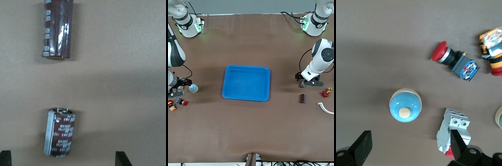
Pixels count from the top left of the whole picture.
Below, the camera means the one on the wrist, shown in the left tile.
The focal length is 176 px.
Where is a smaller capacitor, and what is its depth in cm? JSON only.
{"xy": [60, 132], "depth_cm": 17.8}
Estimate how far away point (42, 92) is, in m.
0.201
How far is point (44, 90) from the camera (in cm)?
20.0
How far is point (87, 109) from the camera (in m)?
0.204
